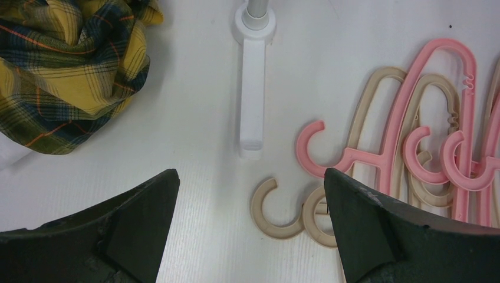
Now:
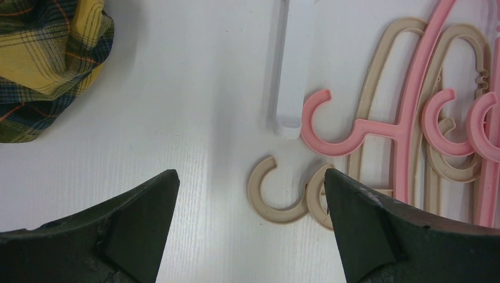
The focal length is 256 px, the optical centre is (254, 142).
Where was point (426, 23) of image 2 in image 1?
[405, 72]
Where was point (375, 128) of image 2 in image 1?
[362, 157]
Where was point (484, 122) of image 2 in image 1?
[455, 156]
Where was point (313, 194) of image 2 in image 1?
[309, 212]
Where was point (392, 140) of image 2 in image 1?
[376, 167]
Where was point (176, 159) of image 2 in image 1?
[189, 176]
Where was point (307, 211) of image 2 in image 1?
[303, 228]
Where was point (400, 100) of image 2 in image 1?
[384, 134]
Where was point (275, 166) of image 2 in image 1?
[276, 186]
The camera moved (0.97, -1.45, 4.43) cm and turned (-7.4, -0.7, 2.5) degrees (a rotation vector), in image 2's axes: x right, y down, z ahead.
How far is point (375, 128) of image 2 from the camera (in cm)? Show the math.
Match in image 1: (362, 157)
Lens distortion: small
Corrected for the turn = (362, 157) rotated by (7.4, 0.7, -2.5) degrees = (366, 119)
Shift in x = 366 - 375 = -9 px, too small to triangulate
Depth: about 29.4 cm
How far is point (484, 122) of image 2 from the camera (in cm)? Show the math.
Match in image 1: (455, 156)
Lens distortion: small
Corrected for the turn = (455, 156) rotated by (7.4, 0.7, -2.5) degrees = (461, 114)
Shift in x = 461 - 484 = -23 px
Pixels from centre = 461 - 254 = 207 px
Depth = (focal length * move right - pixels from centre * move ahead) / shift = (256 * 0.97 - 207 * 4.43) / (-23) = (248.32 - 917.01) / (-23) = -668.69 / (-23) = 29.1 cm
